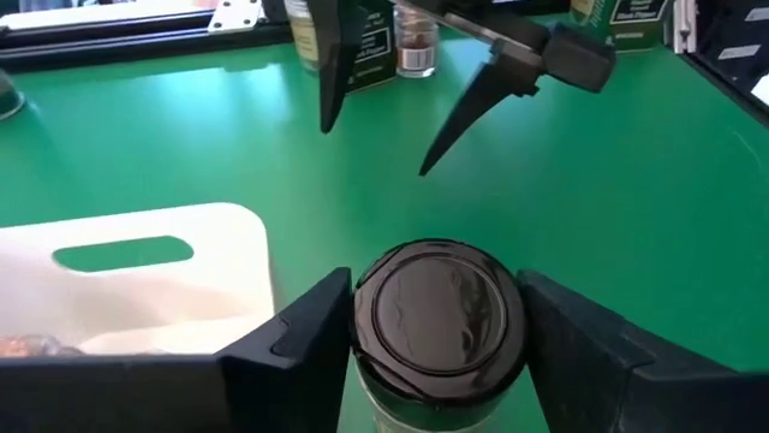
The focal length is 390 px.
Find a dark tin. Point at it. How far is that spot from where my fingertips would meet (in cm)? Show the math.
Where the fingertips would meet: at (423, 288), depth ≈ 11.0 cm
Dark tin: at (439, 340), depth ≈ 8.5 cm
Ahead = object depth - fingertip depth = 8.5 - 11.0 = -2.5 cm
Right of the fingertips ≈ 0.1 cm
Down from the fingertips ≈ 0.7 cm
Total distance = sqrt(ahead^2 + right^2 + down^2) = sqrt((-2.5)^2 + 0.1^2 + 0.7^2) = 2.6 cm
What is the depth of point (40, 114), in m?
0.35
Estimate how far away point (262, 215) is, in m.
0.26
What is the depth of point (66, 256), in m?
0.24
